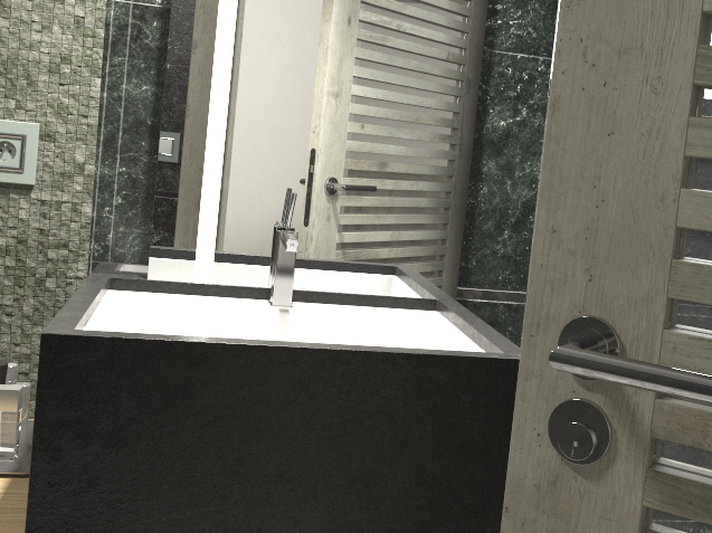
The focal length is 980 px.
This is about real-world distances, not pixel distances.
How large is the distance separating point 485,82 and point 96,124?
0.86 m

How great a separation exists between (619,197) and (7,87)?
1552 millimetres

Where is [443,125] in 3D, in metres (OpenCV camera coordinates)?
(0.20, -0.32, 2.17)

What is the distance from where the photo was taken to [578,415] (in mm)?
928

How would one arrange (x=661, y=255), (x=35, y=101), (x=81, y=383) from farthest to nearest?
1. (x=35, y=101)
2. (x=81, y=383)
3. (x=661, y=255)

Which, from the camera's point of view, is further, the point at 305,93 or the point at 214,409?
the point at 305,93

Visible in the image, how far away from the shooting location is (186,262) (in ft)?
7.01

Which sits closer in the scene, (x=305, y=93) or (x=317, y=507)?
(x=317, y=507)

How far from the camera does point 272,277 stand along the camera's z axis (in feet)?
6.95

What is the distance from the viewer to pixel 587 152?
0.92m

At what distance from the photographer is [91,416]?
158 centimetres

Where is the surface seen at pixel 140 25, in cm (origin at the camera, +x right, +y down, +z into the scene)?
(-45, -51, 210)

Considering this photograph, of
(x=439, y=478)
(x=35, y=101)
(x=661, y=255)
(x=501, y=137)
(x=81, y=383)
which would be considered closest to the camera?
(x=661, y=255)

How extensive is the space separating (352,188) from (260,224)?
0.21 m

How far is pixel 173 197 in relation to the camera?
211 centimetres

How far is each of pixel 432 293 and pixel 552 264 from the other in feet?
4.20

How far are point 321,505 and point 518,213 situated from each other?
91 cm

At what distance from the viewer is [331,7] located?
2.10 metres

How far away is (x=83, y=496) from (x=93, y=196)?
2.47ft

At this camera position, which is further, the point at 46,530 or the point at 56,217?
the point at 56,217

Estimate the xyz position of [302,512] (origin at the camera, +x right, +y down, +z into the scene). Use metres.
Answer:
(-0.09, 0.40, 1.65)

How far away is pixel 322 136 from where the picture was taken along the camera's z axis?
7.01 ft

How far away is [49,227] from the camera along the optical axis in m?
2.13
